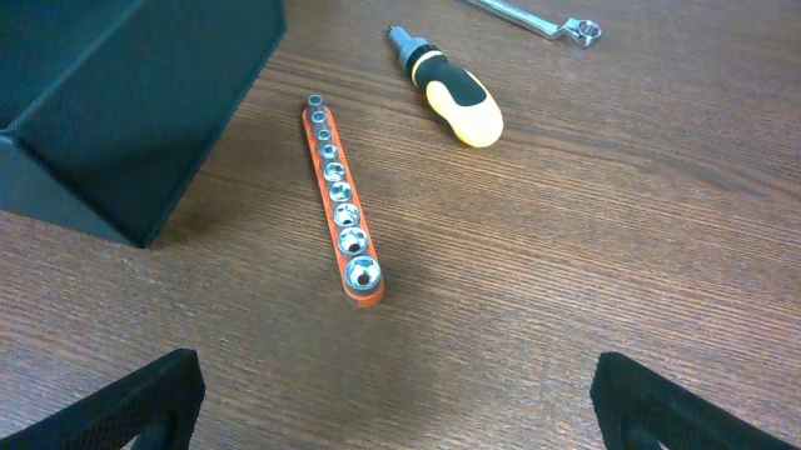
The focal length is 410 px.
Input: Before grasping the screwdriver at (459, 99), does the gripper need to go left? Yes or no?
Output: No
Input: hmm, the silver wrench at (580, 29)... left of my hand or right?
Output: Right
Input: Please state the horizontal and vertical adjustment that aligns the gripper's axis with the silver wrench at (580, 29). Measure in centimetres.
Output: 12.9 cm to the right, 7.8 cm up
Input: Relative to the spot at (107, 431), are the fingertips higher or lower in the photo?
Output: Higher
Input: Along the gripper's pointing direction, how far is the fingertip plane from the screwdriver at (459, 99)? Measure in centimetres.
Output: 15.4 cm
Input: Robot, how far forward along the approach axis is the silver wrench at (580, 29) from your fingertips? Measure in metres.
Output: 0.249 m
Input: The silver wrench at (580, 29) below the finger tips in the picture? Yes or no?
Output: No
